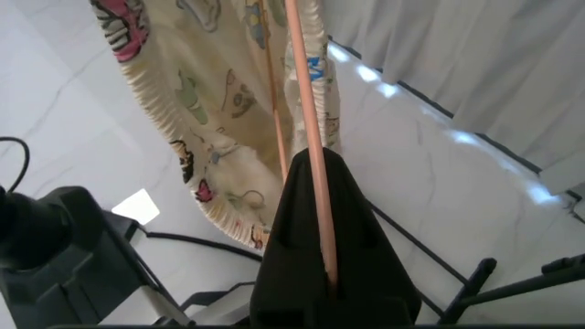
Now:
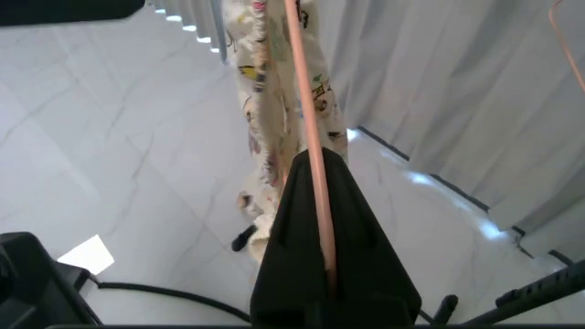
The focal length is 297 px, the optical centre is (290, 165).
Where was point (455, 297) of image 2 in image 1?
[494, 260]
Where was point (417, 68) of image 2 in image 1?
[470, 14]
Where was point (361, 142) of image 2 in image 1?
[401, 98]
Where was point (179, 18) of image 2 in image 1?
out of view
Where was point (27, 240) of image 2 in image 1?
[81, 195]
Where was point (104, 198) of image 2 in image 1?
[147, 155]
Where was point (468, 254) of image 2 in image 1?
[511, 218]
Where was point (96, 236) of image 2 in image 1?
[142, 189]
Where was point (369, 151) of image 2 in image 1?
[409, 108]
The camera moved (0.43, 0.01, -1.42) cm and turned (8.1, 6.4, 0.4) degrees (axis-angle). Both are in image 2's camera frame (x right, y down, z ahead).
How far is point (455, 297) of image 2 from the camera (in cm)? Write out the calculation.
In image 1: (494, 260)
Lens distortion: small
With the camera's turn undone = (494, 260) rotated by (-8.1, -6.4, -0.4) degrees = (459, 299)
Shift in x = 459 − 455 = 4 px, too small to triangulate
Estimated depth ≈ 105.0 cm
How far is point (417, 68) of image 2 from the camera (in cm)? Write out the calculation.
In image 1: (470, 14)
Lens distortion: small
With the camera's turn undone = (470, 14) rotated by (-8.1, -6.4, -0.4) degrees = (418, 69)
Shift in x = 418 − 417 = 1 px, too small to triangulate
Estimated depth ≈ 122.3 cm
